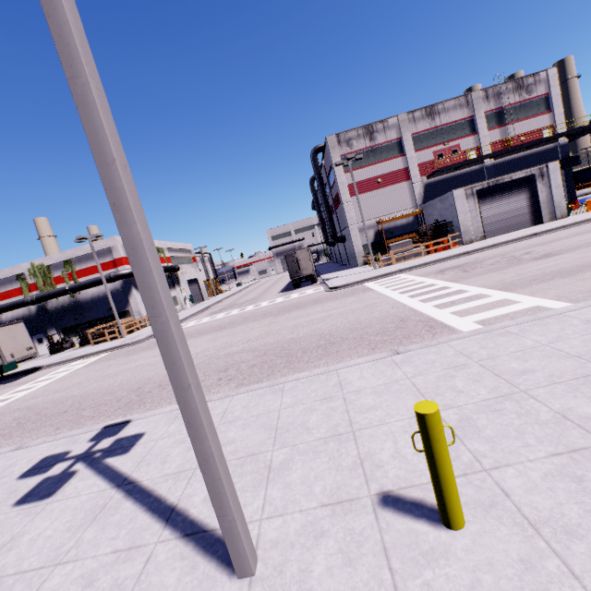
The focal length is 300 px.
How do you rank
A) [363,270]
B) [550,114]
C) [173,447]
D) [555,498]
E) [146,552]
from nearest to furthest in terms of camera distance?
[555,498]
[146,552]
[173,447]
[363,270]
[550,114]

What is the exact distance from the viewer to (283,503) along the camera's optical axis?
359 centimetres

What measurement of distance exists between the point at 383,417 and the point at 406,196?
110 feet

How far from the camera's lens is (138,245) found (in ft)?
8.06

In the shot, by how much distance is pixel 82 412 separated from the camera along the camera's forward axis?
10.1 meters

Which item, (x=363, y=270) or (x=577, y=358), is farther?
(x=363, y=270)

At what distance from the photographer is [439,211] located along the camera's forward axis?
29.2m

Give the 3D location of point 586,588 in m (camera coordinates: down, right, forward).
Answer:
(2.09, 2.07, 2.10)

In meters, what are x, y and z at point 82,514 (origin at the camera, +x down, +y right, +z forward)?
(3.27, -3.18, 4.41)

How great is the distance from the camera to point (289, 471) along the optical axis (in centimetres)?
411

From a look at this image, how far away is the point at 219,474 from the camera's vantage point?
2703mm

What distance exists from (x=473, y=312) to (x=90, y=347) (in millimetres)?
31809

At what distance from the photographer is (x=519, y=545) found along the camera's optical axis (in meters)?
2.48

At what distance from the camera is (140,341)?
2383cm

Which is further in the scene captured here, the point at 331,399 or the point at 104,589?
the point at 331,399

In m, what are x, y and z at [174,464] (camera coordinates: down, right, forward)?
(2.88, -2.05, 5.03)

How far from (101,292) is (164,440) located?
35669 mm

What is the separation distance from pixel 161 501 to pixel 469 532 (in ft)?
12.8

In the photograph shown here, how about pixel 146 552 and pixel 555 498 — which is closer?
pixel 555 498

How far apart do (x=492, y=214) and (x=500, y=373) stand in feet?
87.4

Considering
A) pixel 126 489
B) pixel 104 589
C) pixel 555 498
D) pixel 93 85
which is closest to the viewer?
pixel 93 85

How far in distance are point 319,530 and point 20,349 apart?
93.8 feet

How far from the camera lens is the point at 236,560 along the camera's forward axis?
2814 millimetres
